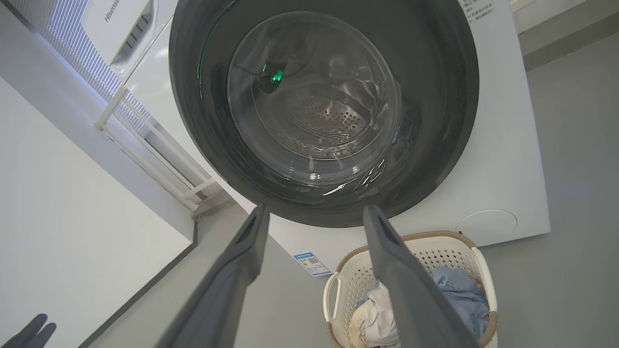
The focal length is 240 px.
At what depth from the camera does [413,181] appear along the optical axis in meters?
0.374

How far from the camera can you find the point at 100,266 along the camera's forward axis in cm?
133.0

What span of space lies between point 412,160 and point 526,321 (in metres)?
0.325

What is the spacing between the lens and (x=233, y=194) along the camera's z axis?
21.54 inches

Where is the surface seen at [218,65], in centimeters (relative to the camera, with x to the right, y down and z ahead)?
(-14.1, -17.1, 37.1)

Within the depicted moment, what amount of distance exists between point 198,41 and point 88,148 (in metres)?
1.371

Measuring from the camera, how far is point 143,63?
40.0 cm

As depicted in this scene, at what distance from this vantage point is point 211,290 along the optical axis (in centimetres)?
6.3

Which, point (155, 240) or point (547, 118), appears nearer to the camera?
point (547, 118)

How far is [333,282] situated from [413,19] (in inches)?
19.06

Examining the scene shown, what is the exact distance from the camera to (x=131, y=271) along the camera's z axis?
140.0 cm

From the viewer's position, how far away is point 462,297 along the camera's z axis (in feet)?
1.172

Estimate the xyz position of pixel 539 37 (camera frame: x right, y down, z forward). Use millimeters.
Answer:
(874, -512, 838)

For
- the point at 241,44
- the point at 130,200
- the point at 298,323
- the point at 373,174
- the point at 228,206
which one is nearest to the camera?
the point at 241,44

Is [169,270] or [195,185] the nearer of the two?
[169,270]

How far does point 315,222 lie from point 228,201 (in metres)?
1.271

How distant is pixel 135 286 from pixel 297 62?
1723mm

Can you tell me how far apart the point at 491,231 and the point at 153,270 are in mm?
1722

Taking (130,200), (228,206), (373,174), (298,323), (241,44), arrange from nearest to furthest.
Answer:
1. (241,44)
2. (373,174)
3. (298,323)
4. (130,200)
5. (228,206)

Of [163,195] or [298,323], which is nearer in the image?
[298,323]

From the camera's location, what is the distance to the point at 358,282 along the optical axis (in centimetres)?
51.8

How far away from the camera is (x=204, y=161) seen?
0.511 m

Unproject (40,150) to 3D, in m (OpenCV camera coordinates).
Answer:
(-1.335, -0.117, 1.123)
